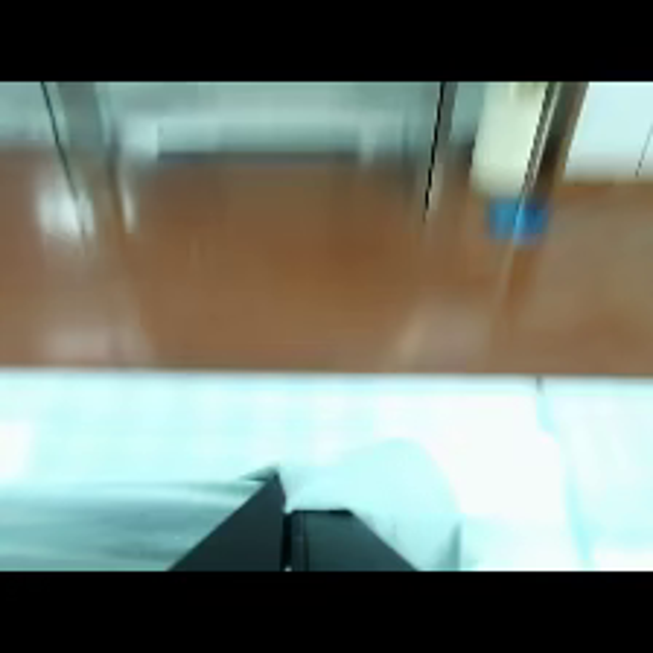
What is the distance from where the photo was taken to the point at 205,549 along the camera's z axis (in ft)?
0.462

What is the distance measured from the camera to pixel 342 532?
0.150 m

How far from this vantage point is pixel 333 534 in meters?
0.149
